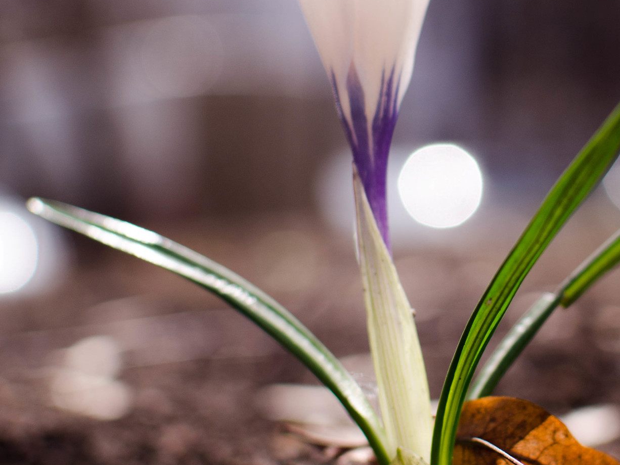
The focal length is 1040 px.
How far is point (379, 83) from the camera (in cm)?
14.3
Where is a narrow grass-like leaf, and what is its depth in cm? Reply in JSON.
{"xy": [524, 262], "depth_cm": 14.4}
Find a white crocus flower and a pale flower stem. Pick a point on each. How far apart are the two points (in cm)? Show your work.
White crocus flower: at (369, 75), depth ≈ 14.2 cm
Pale flower stem: at (393, 340), depth ≈ 14.6 cm
Offset in the image plane ≈ 3.7 cm
Depth offset = 14.6 - 14.2 = 0.4 cm
Distance = √(offset in the image plane² + depth offset²) = √(3.7² + 0.4²) = 3.7 cm
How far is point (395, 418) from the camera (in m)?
0.147
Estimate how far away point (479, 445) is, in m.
0.148
